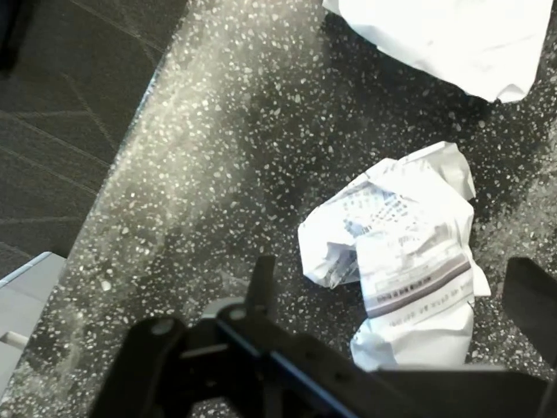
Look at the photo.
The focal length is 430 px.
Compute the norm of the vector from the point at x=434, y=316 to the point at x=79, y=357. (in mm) Roughly 195 millimeters.
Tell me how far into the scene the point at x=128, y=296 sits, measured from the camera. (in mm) Roughly 240 millimeters.
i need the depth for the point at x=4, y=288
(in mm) Roughly 892 millimeters.
